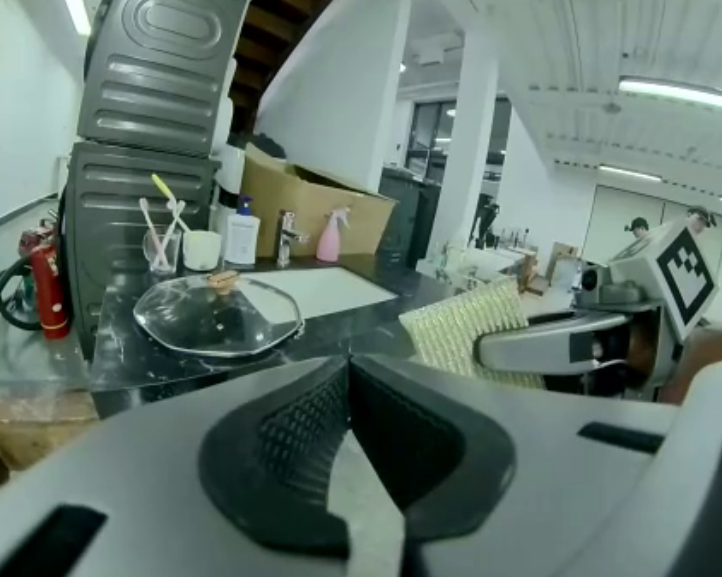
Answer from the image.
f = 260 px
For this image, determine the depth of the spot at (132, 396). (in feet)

0.8 ft

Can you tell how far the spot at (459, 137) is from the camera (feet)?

5.7 ft

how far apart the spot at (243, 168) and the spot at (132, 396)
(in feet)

3.7 ft

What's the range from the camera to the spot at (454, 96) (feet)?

13.5 ft

